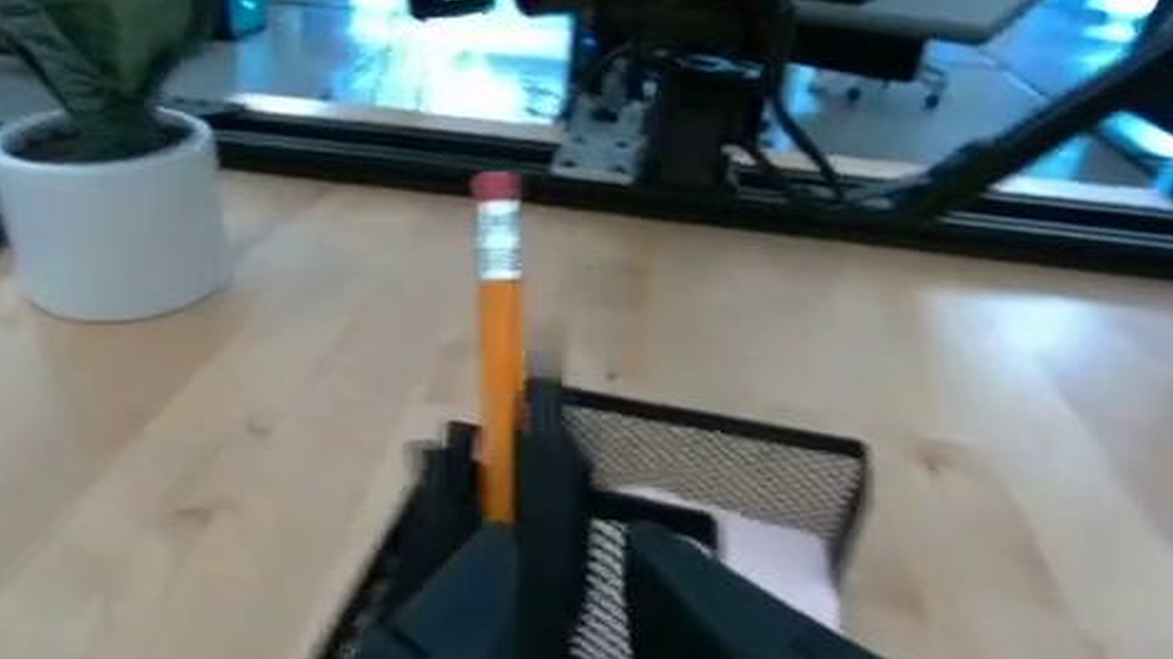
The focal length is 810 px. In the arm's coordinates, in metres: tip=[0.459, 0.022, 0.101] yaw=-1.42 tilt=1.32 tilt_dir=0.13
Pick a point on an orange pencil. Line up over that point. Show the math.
Orange pencil: pixel (500, 349)
Where the gripper would land: below the image
Error right in the image ≈ -0.009 m
Error up in the image ≈ 0.040 m
Image right, in the arm's axes = (cos(yaw), sin(yaw)) = (cos(-1.42), sin(-1.42)) = (0.150, -0.989)
Image up, in the arm's axes = (-sin(yaw), cos(yaw)) = (0.989, 0.150)
Move = error right · image right + error up · image up = -0.009 · (0.150, -0.989) + 0.040 · (0.989, 0.150) = (0.038, 0.015) m
New position = tip + move = (0.459, 0.022) + (0.038, 0.015) = (0.497, 0.037) m
Length of the move = √(0.038² + 0.015²) = 0.041 m
Already lined up (within 0.02 m)? 0.041 ≥ 0.02, so no
